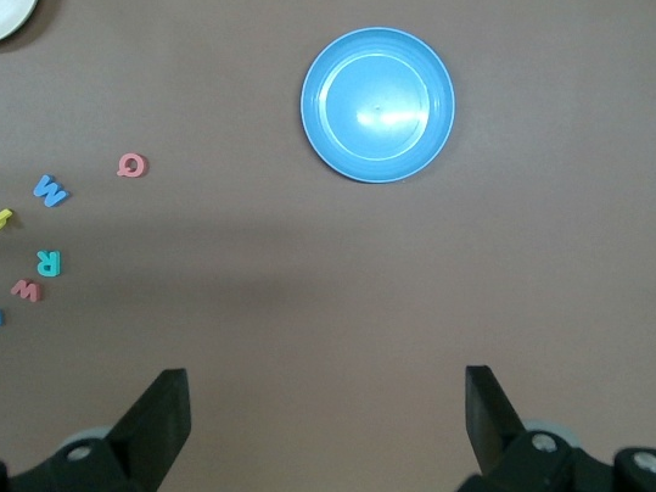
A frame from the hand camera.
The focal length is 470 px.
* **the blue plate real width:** 198 millimeters
